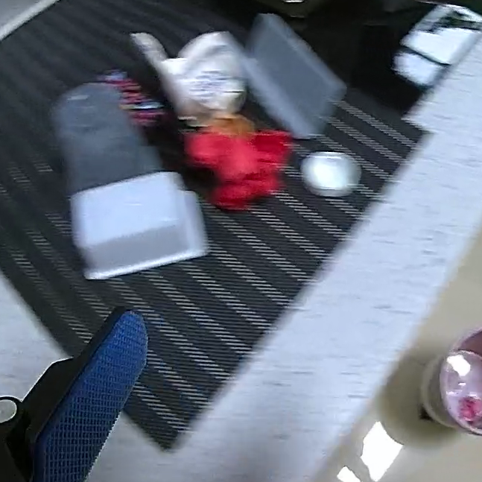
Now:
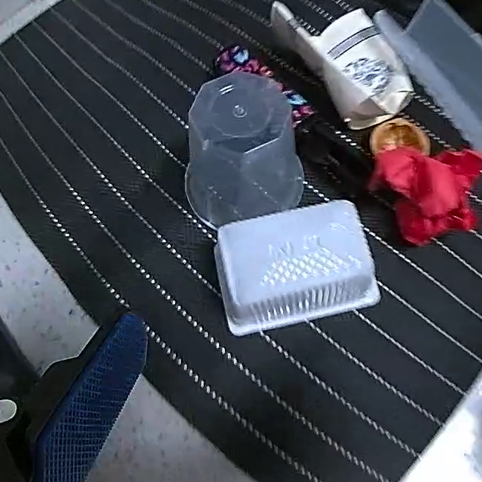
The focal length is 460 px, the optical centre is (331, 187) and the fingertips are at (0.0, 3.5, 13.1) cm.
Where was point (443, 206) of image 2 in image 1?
[239, 173]
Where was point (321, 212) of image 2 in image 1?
[144, 181]
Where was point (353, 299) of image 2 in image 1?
[179, 250]
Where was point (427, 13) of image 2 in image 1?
[258, 28]
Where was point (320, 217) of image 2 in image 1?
[142, 185]
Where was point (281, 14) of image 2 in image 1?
[140, 41]
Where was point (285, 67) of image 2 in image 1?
[152, 83]
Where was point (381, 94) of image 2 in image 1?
[214, 96]
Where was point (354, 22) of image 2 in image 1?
[206, 43]
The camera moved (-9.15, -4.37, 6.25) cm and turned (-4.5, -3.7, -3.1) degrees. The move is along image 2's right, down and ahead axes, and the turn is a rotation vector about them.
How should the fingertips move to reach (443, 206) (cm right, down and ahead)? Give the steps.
In image 1: (239, 173)
Lens distortion: small
Corrected for the turn = (239, 173) rotated by (4.5, 3.7, 3.1) degrees = (271, 133)
Disparity in x = 271 − 443 = -172 px
Pixels from centre = 271 − 331 = -60 px
Depth = (focal length × move right − pixels from centre × move ahead) ÷ disparity = (460 × (-9.15) − (-60) × 6.25) ÷ (-172) = (-4209 − (-375)) ÷ (-172) = -3834 ÷ (-172) = 22.3 cm
Right of the camera ≈ 5.6 cm
Down from the camera ≈ 1.0 cm
Offset = (right, down, depth) − fingertips = (5.6, 1.0, 22.3) − (0.0, 3.5, 13.1) = (5.6, -2.5, 9.2) cm
If I closed now, would that point be between the fingertips? no
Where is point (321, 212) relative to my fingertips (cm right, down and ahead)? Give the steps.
In image 1: (144, 181)
Lens distortion: too large to triangulate
Estimated depth ≈ 21.8 cm
Right of the camera = (x − centre x) × depth ÷ focal length = (321 − 331) × 21.8 ÷ 460 = -0.5 cm
Down from the camera = (y − centre y) × depth ÷ focal length = (212 − 187) × 21.8 ÷ 460 = 1.2 cm
Offset = (right, down, depth) − fingertips = (-0.5, 1.2, 21.8) − (0.0, 3.5, 13.1) = (-0.5, -2.3, 8.7) cm
If I closed now, would that point be between the fingertips? no
